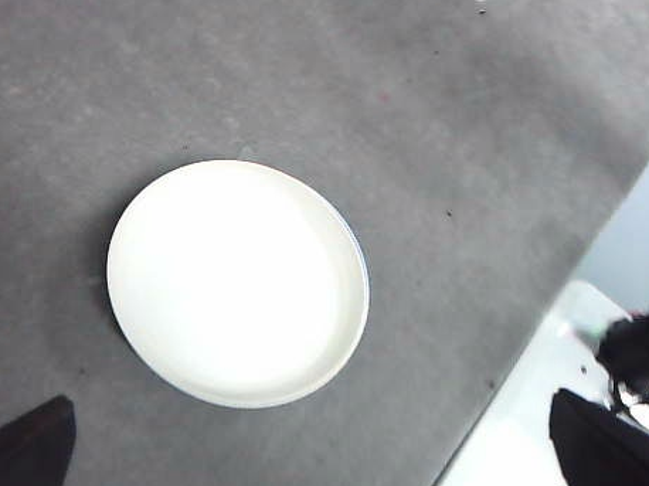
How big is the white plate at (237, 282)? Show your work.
Actual size ≈ 20.5 cm
Edge pixels: (117, 224), (358, 344)
Apparent size = sqrt((358 - 117)^2 + (344 - 224)^2) = 269 px
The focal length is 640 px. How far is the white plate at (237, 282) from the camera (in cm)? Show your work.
Distance from the camera = focal length * actual size / apparent size = 640 * 20.5 / 269 = 48.8 cm
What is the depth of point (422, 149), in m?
0.625
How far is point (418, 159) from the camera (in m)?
0.619
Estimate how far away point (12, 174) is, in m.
0.501
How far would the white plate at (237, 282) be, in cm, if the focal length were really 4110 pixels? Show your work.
Distance from the camera = focal length * actual size / apparent size = 4110 * 20.5 / 269 = 313.2 cm
